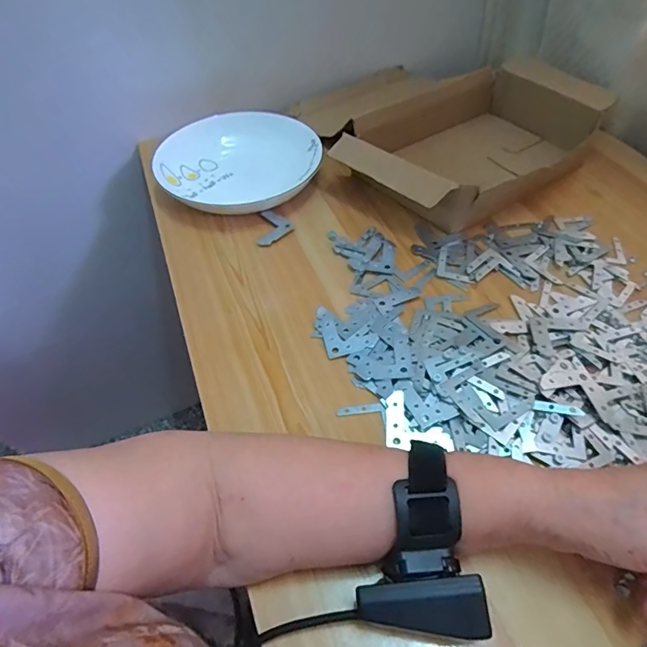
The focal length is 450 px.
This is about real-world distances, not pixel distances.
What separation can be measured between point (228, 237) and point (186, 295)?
8.7 centimetres

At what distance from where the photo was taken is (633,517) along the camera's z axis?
22.9 cm

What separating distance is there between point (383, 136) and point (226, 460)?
19.90 inches

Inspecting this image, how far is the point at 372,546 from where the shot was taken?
0.256 m

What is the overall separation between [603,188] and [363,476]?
1.645ft

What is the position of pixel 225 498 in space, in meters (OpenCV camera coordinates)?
(-0.055, 0.099, 0.251)

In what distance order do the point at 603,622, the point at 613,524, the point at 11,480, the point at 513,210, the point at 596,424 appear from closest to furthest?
1. the point at 11,480
2. the point at 613,524
3. the point at 603,622
4. the point at 596,424
5. the point at 513,210

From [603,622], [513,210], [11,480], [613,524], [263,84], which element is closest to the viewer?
[11,480]

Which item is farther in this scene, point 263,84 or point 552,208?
point 263,84

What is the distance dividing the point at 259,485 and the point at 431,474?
98 millimetres

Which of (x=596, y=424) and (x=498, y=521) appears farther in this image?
(x=596, y=424)

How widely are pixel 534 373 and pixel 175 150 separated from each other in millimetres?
513

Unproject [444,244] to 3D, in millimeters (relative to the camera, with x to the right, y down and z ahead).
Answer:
(131, -85, 482)

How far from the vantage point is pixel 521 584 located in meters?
0.277

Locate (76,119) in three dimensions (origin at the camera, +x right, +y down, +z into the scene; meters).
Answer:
(-0.266, -0.219, 0.480)

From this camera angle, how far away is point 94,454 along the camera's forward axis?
0.230 metres

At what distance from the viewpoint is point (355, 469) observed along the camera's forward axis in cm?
25.8

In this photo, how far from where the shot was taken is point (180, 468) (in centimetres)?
24.0

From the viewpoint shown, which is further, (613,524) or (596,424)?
(596,424)

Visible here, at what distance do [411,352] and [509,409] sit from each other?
8.8cm

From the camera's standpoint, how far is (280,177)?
60.5 centimetres

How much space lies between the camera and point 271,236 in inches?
19.74

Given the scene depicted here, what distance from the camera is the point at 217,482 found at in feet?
0.832
